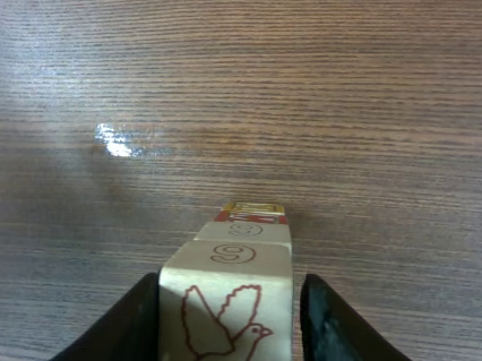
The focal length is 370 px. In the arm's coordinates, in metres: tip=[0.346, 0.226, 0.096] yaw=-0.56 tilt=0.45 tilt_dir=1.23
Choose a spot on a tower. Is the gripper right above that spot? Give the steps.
Tower: at (227, 292)
Where the gripper would land: (232, 291)
Error right in the picture ≈ 0.000 m
Error up in the picture ≈ 0.005 m
Picture right, in the arm's axes = (cos(yaw), sin(yaw)) = (cos(-0.56), sin(-0.56)) = (0.847, -0.531)
Picture up, in the arm's axes = (-sin(yaw), cos(yaw)) = (0.531, 0.847)
Move = error right × picture right + error up × picture up = 0.000 × (0.847, -0.531) + 0.005 × (0.531, 0.847) = (0.003, 0.004) m
New position = tip + move = (0.346, 0.226) + (0.003, 0.004) = (0.349, 0.230) m
Distance to move = √(0.003² + 0.004²) = 0.005 m
Lined up (within 0.02 m)? 0.005 < 0.02, so yes
